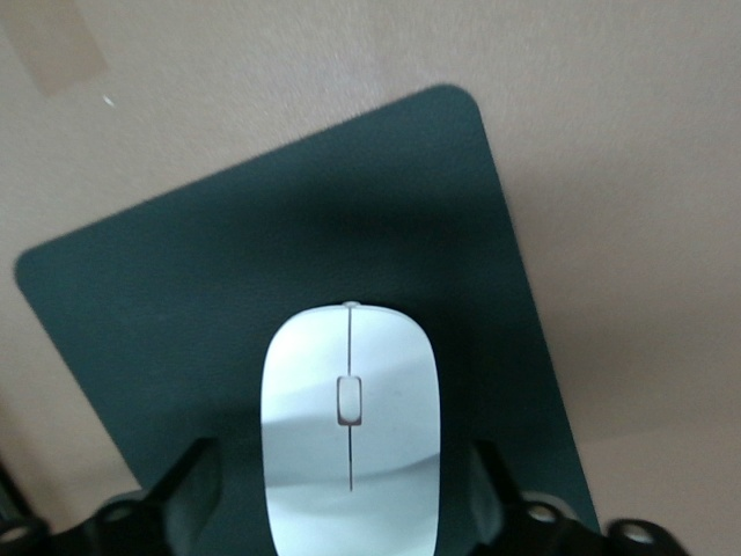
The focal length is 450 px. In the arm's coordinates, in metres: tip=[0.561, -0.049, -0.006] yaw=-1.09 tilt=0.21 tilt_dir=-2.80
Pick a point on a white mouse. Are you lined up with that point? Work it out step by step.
White mouse: at (349, 418)
Where the gripper would land: (345, 452)
Offset right in the picture: about 0.003 m
Offset up in the picture: about 0.023 m
Picture right, in the arm's axes = (cos(yaw), sin(yaw)) = (cos(-1.09), sin(-1.09)) = (0.462, -0.887)
Picture up, in the arm's axes = (-sin(yaw), cos(yaw)) = (0.887, 0.462)
Move = offset right * picture right + offset up * picture up = 0.003 * (0.462, -0.887) + 0.023 * (0.887, 0.462) = (0.022, 0.008) m
Target = tip + move = (0.561, -0.049) + (0.022, 0.008) = (0.583, -0.041) m
Length of the move = sqrt(0.022^2 + 0.008^2) = 0.023 m
Lined up (within 0.02 m)? 0.023 >= 0.02, so no
